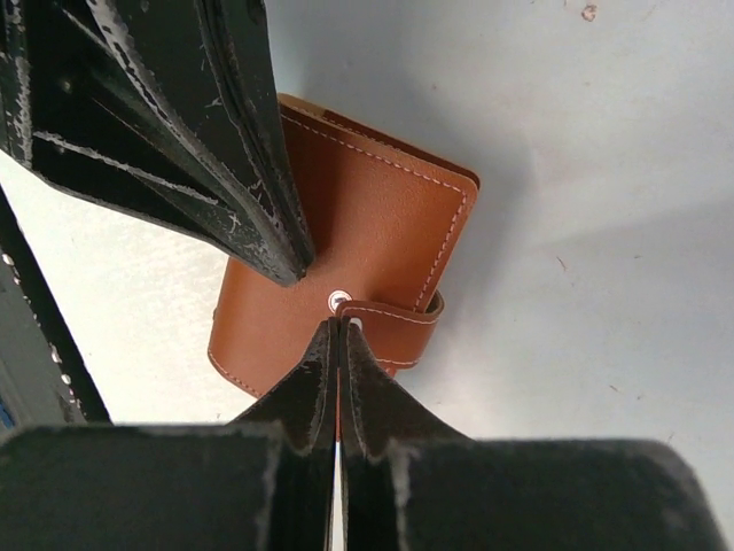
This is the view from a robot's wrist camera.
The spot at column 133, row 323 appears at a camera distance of 9 inches.
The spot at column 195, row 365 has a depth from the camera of 9 inches.
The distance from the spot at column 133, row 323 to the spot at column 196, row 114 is 6 inches.
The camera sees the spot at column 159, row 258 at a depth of 8 inches.
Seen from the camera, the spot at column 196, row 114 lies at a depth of 4 inches.
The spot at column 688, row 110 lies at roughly 6 inches from the camera.
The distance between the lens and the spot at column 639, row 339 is 7 inches.
